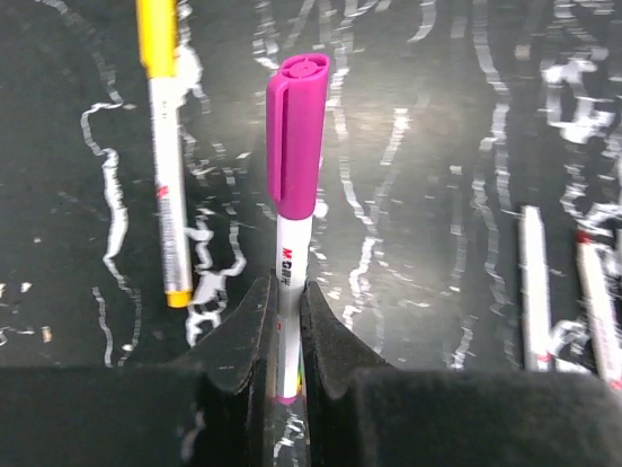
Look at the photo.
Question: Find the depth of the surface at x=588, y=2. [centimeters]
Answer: The depth is 21.2 centimeters.

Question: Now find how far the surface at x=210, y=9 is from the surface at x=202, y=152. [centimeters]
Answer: roughly 6.2 centimeters

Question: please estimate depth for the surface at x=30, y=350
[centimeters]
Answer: Looks like 19.9 centimeters.

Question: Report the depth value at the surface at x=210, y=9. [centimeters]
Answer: 18.9 centimeters from the camera.

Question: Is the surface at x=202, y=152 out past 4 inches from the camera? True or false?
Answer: true

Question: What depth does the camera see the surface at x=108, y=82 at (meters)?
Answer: About 0.188 meters from the camera.

